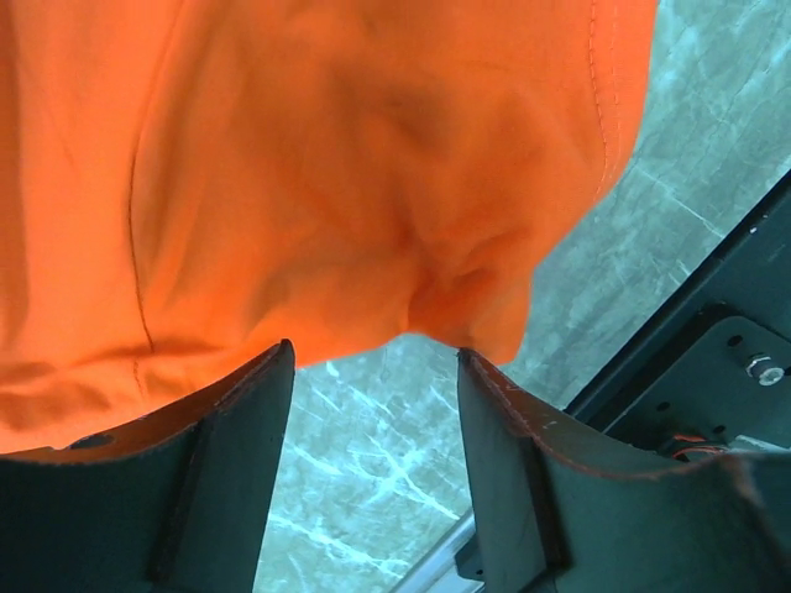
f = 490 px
What's the spacing between the jaw tips and the orange cloth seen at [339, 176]?
around 2.2 inches
